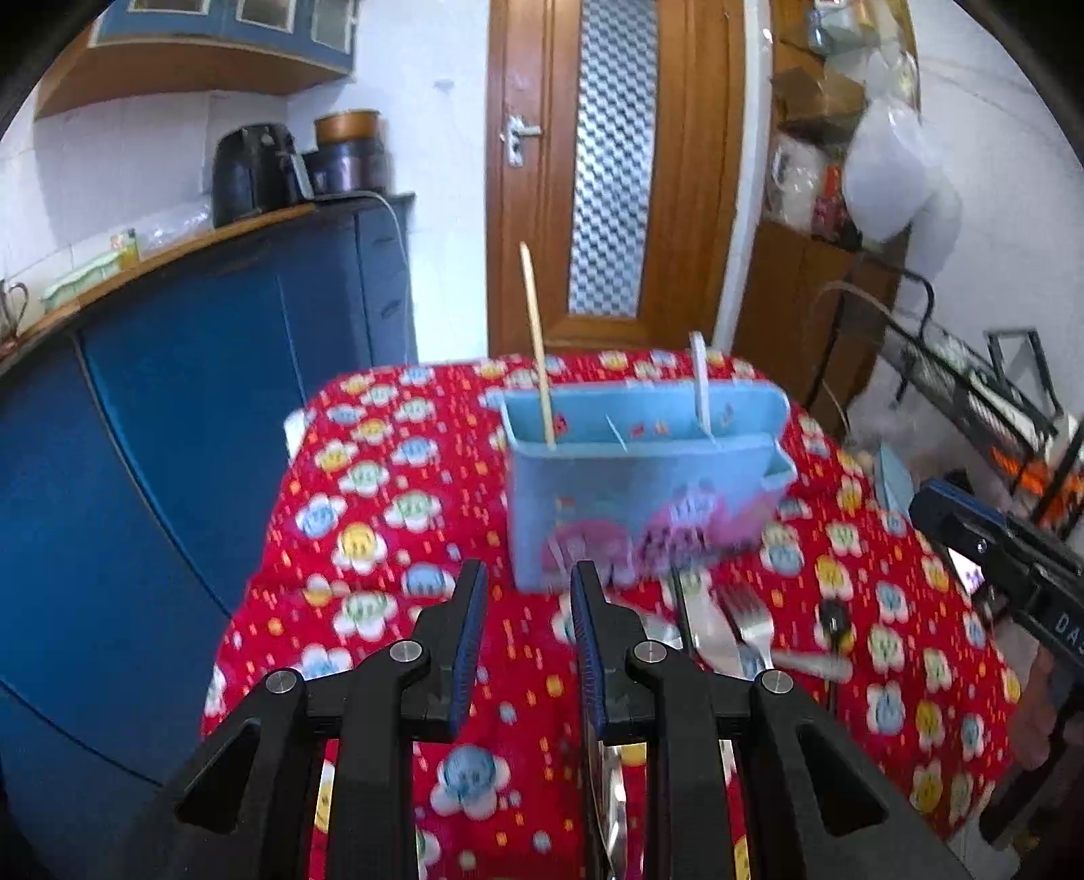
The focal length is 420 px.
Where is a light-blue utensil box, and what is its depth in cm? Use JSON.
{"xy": [634, 490], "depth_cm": 21.1}
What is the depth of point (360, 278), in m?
1.03
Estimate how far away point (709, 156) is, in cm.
103.9
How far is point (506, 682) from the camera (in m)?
0.20
